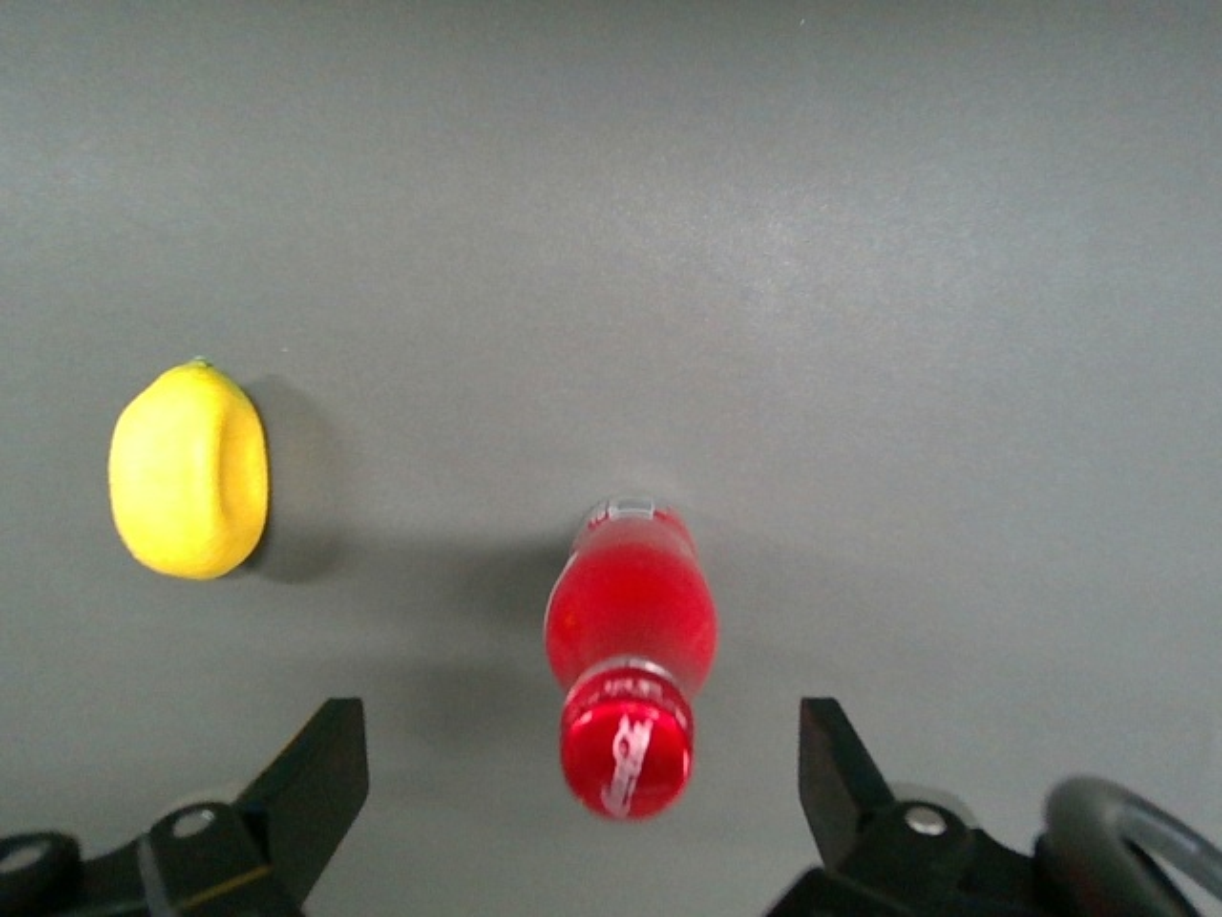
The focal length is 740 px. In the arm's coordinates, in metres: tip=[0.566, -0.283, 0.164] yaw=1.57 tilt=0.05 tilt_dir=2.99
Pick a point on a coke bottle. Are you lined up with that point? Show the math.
Coke bottle: at (629, 629)
Going straight down, the gripper lands at: (573, 712)
Gap right in the image ≈ 0.012 m
Gap up in the image ≈ 0.012 m
Image right, in the arm's axes = (cos(yaw), sin(yaw)) = (cos(1.57), sin(1.57)) = (0.001, 1.000)
Image up, in the arm's axes = (-sin(yaw), cos(yaw)) = (-1.000, 0.001)
Move = gap right * image right + gap up * image up = 0.012 * (0.001, 1.000) + 0.012 * (-1.000, 0.001) = (-0.012, 0.012) m
Goal = tip + move = (0.566, -0.283) + (-0.012, 0.012) = (0.554, -0.271) m
Distance to move = sqrt((-0.012)^2 + 0.012^2) = 0.017 m
Lined up (within 0.02 m)? 0.017 < 0.02, so yes
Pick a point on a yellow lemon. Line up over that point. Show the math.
Yellow lemon: at (189, 474)
Going straight down, the gripper lands at: (573, 712)
Gap right in the image ≈ -0.147 m
Gap up in the image ≈ 0.042 m
Image right, in the arm's axes = (cos(yaw), sin(yaw)) = (cos(1.57), sin(1.57)) = (0.001, 1.000)
Image up, in the arm's axes = (-sin(yaw), cos(yaw)) = (-1.000, 0.001)
Move = gap right * image right + gap up * image up = -0.147 * (0.001, 1.000) + 0.042 * (-1.000, 0.001) = (-0.042, -0.147) m
Goal = tip + move = (0.566, -0.283) + (-0.042, -0.147) = (0.524, -0.430) m
Distance to move = sqrt((-0.042)^2 + (-0.147)^2) = 0.153 m
Already lined up (within 0.02 m)? 0.153 >= 0.02, so no
